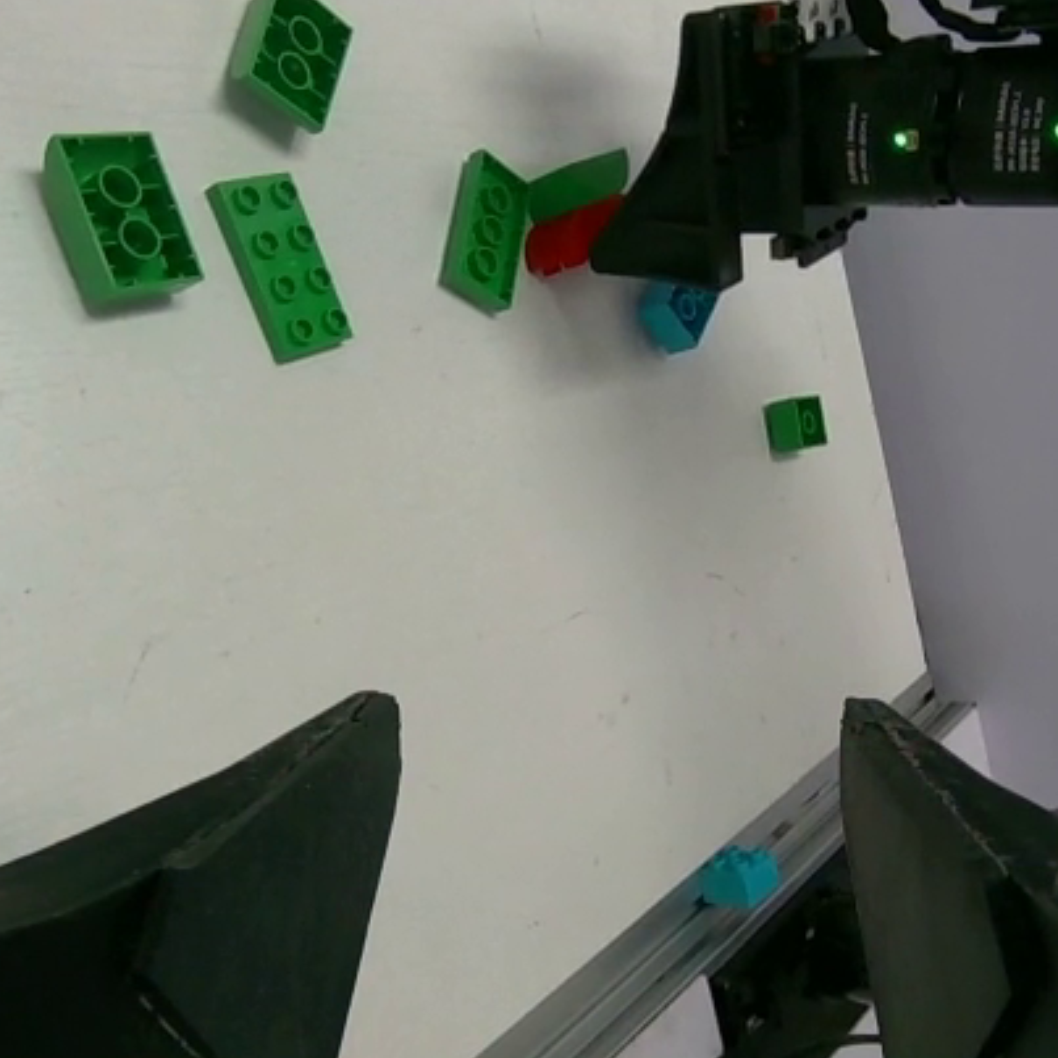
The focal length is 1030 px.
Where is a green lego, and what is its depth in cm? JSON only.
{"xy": [261, 213], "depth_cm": 37.0}
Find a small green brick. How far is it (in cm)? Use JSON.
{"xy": [594, 179], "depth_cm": 47.8}
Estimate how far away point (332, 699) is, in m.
0.391
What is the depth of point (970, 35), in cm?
38.1
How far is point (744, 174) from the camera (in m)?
0.408
